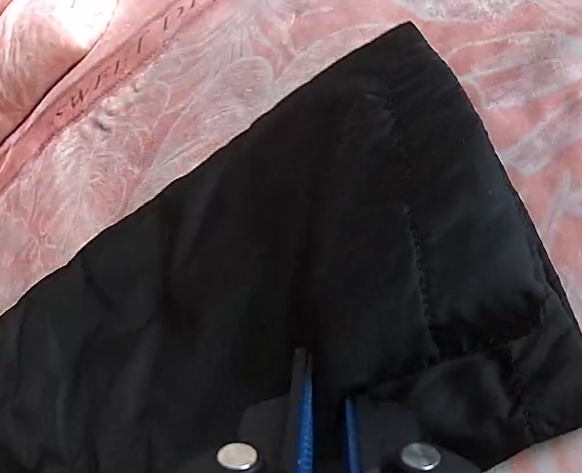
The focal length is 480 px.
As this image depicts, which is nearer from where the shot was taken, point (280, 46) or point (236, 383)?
point (236, 383)

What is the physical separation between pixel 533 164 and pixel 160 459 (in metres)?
0.20

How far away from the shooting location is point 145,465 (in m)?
0.19

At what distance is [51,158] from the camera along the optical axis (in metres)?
0.52

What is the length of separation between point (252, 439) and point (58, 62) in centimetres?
75.2

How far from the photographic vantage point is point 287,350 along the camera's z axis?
16.9 centimetres

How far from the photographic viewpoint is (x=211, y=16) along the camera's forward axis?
441 millimetres

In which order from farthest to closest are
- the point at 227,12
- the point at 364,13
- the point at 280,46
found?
1. the point at 227,12
2. the point at 280,46
3. the point at 364,13

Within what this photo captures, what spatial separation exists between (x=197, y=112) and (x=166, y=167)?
50 mm

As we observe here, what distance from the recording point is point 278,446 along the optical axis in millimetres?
82

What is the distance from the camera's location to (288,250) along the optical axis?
0.615ft

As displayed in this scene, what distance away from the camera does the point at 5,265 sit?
47.7 cm

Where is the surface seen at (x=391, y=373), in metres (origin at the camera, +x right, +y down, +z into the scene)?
(0.031, 0.042, 0.141)

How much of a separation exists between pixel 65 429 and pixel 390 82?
0.26m

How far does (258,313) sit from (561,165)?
137mm

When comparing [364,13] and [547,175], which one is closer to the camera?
[547,175]

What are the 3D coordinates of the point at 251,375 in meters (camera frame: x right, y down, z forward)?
(-0.015, 0.052, 0.176)

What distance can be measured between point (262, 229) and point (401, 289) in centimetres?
7.4

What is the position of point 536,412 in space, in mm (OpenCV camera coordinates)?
(68, 50, 115)

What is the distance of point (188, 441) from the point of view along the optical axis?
0.18 meters

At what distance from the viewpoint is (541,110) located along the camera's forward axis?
0.19 meters

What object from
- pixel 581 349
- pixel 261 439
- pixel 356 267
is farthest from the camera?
pixel 356 267

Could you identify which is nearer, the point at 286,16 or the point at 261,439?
the point at 261,439
